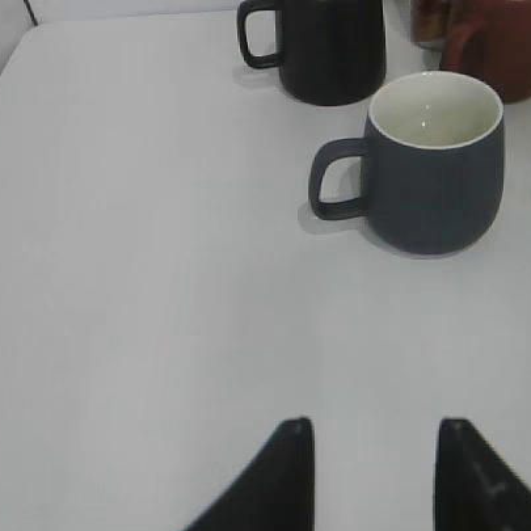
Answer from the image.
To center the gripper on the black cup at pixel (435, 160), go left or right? right
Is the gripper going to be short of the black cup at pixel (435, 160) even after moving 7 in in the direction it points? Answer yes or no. yes
